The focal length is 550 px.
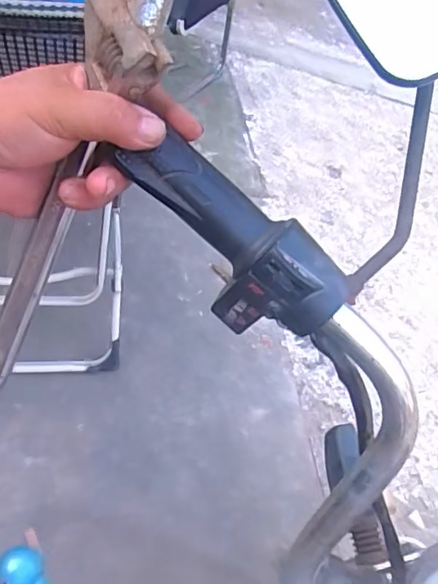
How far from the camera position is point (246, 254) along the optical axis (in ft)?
1.00

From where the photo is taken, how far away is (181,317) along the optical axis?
1545 mm

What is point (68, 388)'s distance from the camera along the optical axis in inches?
55.05

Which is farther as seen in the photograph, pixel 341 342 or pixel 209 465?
pixel 209 465

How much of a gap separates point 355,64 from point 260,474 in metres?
2.06

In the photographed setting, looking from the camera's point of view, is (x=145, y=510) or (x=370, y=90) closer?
(x=145, y=510)

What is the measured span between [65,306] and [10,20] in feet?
2.65

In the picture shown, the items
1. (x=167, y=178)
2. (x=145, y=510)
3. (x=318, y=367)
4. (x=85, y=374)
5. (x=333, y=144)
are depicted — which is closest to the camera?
(x=167, y=178)

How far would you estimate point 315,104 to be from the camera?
8.104 feet

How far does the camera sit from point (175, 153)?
0.30 meters

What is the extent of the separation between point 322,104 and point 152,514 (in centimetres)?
191.0

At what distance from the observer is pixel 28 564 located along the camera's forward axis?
63.6 centimetres

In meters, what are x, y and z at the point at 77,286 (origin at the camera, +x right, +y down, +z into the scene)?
(-0.353, -0.015, 1.362)

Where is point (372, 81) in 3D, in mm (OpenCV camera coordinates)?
(726, -1001, 2595)

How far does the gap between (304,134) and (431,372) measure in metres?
1.17

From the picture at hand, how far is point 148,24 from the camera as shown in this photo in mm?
266

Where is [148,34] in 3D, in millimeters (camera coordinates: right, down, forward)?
(-36, -131, 269)

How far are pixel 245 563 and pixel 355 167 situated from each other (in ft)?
5.24

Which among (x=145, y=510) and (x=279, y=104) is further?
(x=279, y=104)

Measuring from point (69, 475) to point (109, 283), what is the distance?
0.45 meters

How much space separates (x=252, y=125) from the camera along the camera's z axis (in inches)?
91.93

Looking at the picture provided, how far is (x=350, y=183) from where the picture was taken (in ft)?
7.15

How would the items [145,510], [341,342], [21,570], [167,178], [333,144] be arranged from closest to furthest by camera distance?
[167,178]
[341,342]
[21,570]
[145,510]
[333,144]
